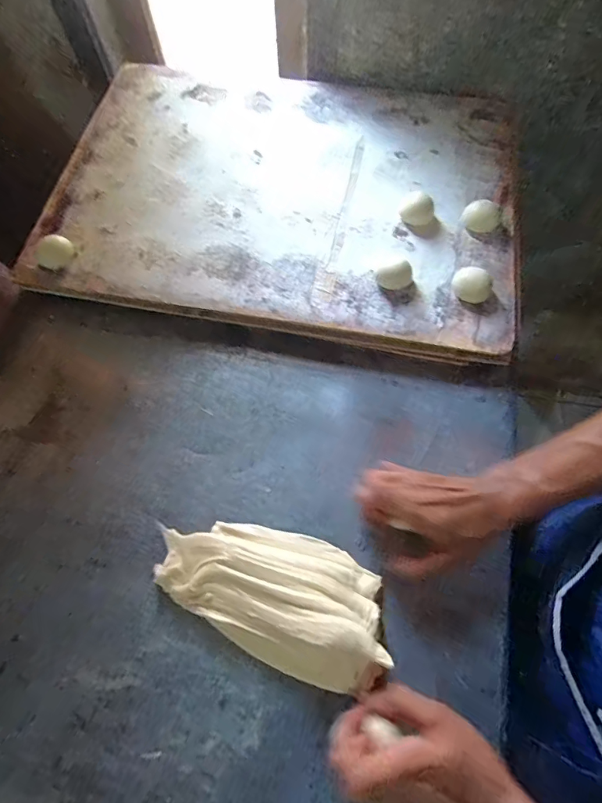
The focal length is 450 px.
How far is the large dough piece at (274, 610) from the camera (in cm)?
41.0
